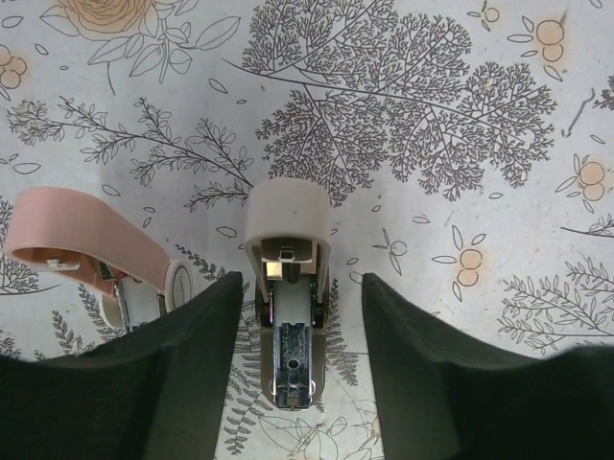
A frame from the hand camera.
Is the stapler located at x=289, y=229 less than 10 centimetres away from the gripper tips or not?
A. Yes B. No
A
